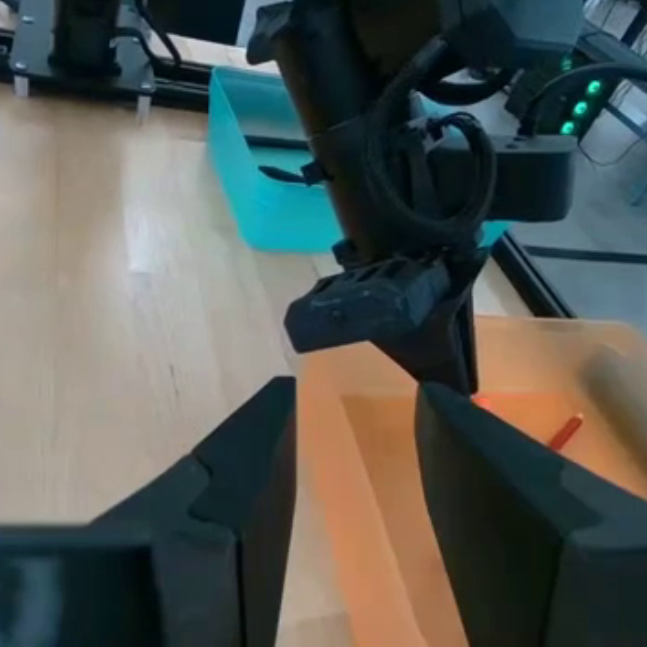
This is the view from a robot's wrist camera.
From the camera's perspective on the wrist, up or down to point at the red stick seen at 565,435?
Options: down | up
down
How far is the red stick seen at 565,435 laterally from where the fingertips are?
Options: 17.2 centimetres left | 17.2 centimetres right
17.2 centimetres right
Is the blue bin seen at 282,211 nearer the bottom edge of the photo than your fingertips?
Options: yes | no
no
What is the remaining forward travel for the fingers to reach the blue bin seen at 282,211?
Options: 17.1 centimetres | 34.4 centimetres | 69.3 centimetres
34.4 centimetres
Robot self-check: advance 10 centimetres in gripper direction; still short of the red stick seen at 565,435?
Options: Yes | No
Yes
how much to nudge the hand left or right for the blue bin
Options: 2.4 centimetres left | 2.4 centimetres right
2.4 centimetres left
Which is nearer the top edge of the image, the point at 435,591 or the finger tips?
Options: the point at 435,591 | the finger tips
the finger tips
